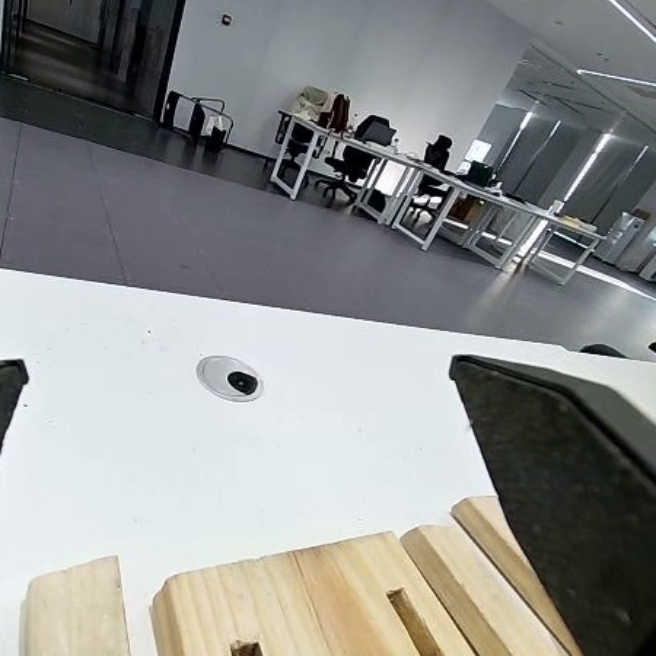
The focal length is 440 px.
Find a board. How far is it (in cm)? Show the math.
Location: (341, 615)
Edges: (152, 612), (446, 612)
Apparent size = 446 − 152 = 294 px
True size ≈ 14.5 cm
Distance from the camera = focal length × true size / apparent size = 440 × 14.5 / 294 = 21.7 cm
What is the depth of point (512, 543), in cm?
28.4
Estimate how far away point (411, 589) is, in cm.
23.0
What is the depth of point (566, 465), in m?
0.063
